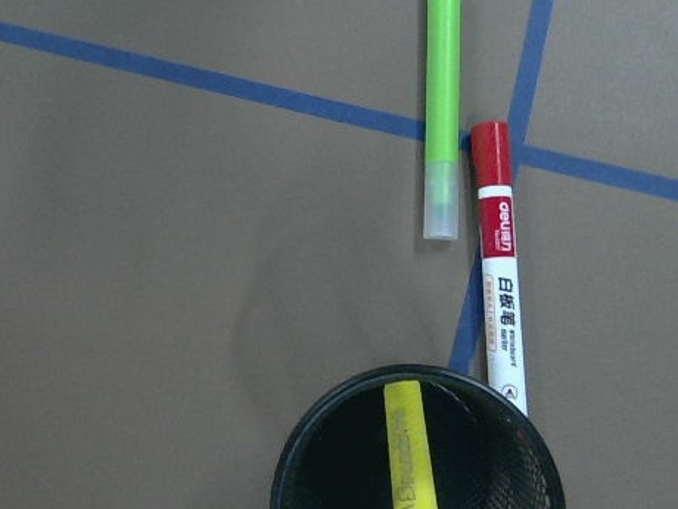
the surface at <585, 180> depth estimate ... 32.6 cm
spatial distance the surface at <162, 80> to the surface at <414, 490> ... 22.5 cm
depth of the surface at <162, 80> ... 33.7 cm
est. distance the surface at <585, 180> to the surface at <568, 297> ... 5.6 cm
